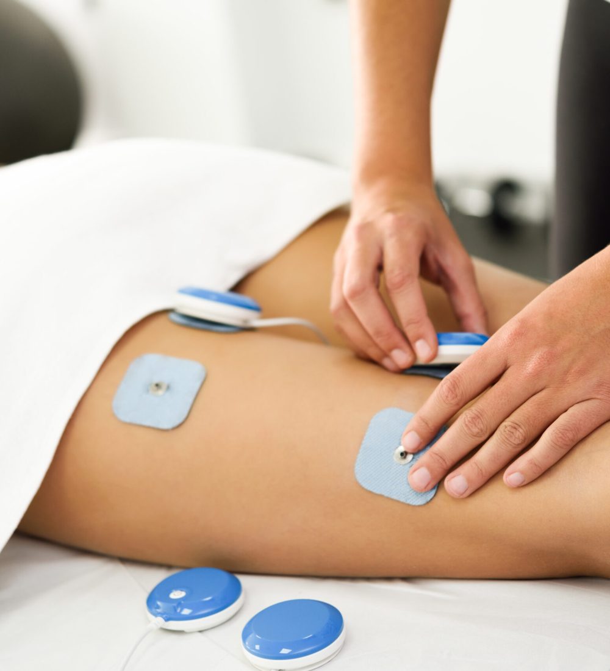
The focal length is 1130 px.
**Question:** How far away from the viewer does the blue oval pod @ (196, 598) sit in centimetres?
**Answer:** Its depth is about 62.2 centimetres.

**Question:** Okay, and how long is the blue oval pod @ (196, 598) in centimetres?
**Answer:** It's 5.4 centimetres long.

